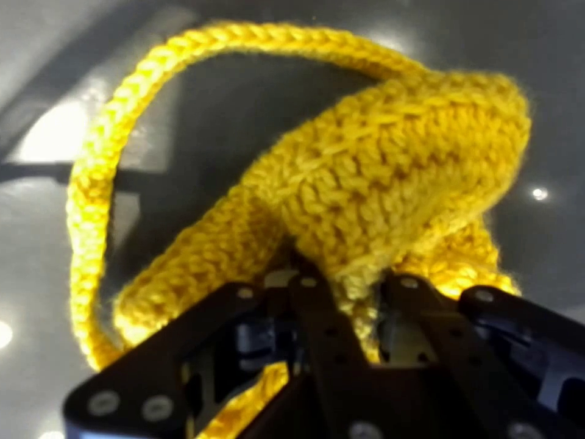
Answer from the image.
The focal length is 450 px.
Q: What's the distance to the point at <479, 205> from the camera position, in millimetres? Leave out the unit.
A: 143
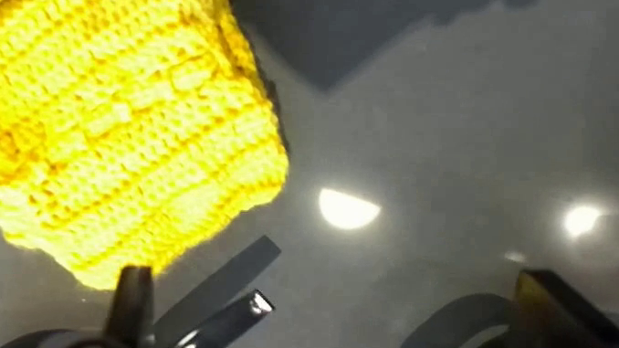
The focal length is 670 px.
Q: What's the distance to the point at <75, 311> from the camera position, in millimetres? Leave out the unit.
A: 416
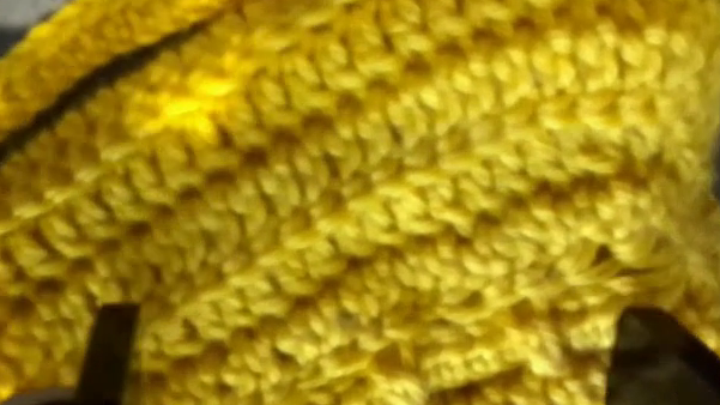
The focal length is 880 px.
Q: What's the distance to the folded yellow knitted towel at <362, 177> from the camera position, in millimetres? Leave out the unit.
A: 151
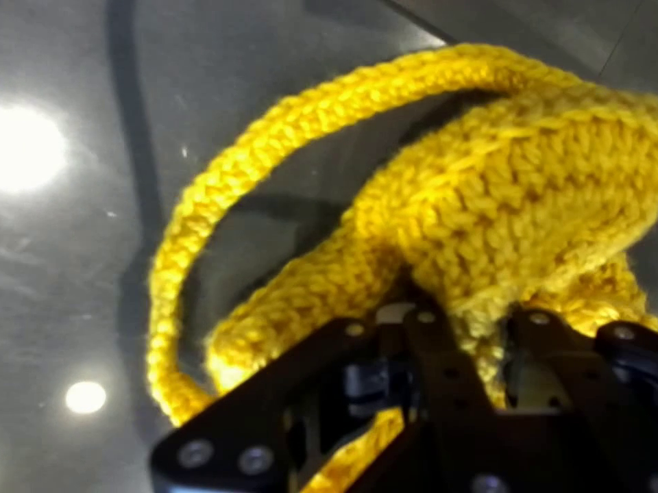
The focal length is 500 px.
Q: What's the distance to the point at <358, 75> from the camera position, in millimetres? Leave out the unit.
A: 148
